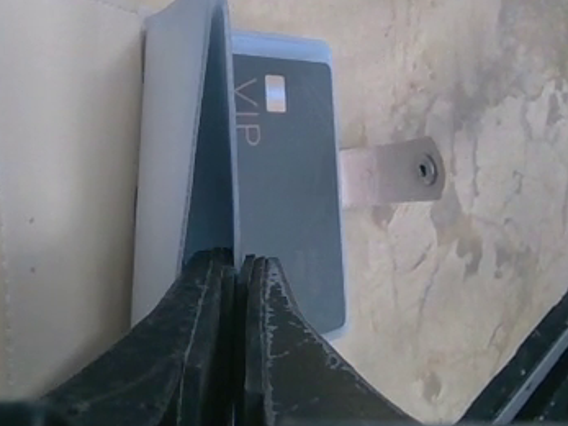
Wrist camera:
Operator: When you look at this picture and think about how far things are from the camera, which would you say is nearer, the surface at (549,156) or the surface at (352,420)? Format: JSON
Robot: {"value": "surface at (352,420)"}
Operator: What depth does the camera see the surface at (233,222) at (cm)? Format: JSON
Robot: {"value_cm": 13.6}
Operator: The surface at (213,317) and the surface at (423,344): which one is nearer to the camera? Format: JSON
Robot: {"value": "surface at (213,317)"}
